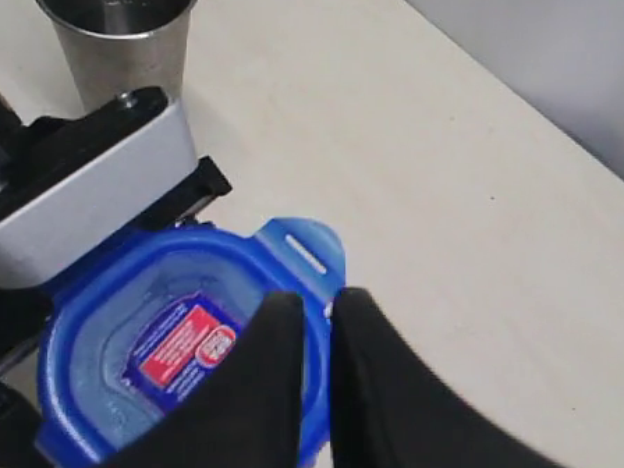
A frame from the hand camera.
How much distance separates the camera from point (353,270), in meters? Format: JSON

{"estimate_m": 0.459}

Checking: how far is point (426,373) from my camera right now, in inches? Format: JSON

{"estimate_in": 3.5}

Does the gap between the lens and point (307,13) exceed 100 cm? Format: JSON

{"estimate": false}

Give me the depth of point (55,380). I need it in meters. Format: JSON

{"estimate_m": 0.202}

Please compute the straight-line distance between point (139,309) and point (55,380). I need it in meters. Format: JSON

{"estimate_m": 0.031}

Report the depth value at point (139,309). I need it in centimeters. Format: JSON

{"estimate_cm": 21.7}

